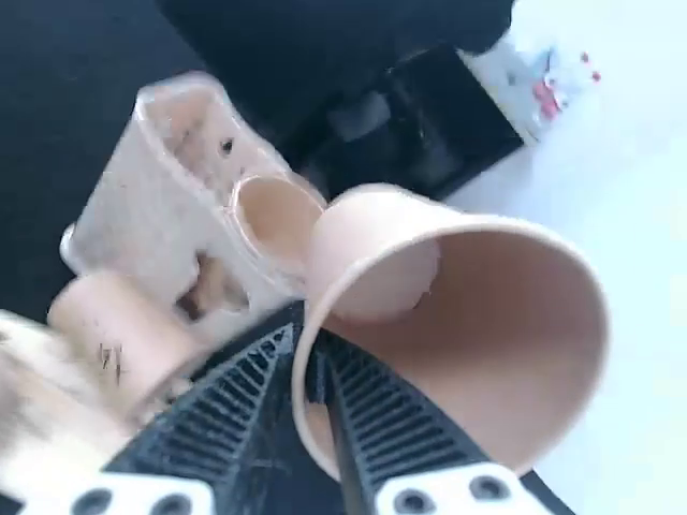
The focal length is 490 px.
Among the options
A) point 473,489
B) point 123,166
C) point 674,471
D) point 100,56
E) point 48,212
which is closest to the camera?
point 473,489

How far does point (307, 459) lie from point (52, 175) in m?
0.304

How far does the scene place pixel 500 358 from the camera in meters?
0.166

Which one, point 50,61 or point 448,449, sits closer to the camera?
point 448,449

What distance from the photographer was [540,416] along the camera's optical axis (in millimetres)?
147

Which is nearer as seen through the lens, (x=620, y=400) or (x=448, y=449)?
(x=448, y=449)

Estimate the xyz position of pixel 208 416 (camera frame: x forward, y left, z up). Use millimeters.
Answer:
(95, 25, -32)

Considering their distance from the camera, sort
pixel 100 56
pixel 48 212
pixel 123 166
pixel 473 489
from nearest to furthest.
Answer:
1. pixel 473 489
2. pixel 123 166
3. pixel 48 212
4. pixel 100 56

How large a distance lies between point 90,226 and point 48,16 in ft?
0.760

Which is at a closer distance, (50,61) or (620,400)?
(50,61)

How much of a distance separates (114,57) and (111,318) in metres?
0.282

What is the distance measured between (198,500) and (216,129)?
0.310 m

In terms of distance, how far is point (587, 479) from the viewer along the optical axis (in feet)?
2.083

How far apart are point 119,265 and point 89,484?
288 mm

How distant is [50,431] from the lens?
0.999 ft

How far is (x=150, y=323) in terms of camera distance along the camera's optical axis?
0.310m

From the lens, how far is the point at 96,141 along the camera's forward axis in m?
0.409

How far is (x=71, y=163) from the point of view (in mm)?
387

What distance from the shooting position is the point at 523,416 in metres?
0.151

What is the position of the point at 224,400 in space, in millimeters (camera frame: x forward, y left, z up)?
(99, 23, -30)

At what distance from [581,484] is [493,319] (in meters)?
0.606

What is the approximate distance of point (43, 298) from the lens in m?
0.335

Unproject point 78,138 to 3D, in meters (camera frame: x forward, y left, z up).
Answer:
(0.399, 0.211, 0.093)
